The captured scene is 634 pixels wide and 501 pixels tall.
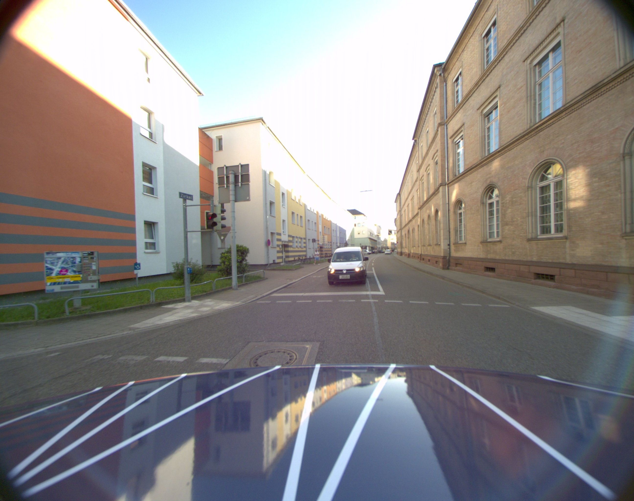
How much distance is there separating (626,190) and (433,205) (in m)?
13.3

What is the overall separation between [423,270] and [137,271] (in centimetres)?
1745

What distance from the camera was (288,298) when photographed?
8.53 meters

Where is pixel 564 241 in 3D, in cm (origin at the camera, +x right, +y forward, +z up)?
(825, 746, 38)

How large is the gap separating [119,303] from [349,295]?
7.52 metres

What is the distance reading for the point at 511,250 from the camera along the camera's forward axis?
9.69 metres

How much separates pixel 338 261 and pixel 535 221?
8365 mm

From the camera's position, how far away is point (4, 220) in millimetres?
6197

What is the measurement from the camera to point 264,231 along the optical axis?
59.2ft

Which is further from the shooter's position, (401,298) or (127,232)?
(127,232)

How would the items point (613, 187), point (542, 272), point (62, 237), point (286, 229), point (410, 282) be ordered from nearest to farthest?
point (613, 187) < point (62, 237) < point (542, 272) < point (410, 282) < point (286, 229)

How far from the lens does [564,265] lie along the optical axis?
7.38m

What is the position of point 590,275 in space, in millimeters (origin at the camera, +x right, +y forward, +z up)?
(7954, 6511, -662)

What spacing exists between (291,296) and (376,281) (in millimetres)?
4890

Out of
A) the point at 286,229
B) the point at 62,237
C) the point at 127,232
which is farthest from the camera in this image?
the point at 286,229

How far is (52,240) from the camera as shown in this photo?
23.6 feet

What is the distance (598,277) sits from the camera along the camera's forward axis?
6.31 meters

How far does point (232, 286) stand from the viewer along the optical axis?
30.5 ft

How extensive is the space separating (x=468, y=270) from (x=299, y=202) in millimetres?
19762

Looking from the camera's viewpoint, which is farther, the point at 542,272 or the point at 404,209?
the point at 404,209

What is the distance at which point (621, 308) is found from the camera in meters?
5.76

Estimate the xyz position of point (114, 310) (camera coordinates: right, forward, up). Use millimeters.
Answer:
(-5756, 6290, -1613)

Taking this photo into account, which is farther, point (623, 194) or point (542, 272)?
point (542, 272)
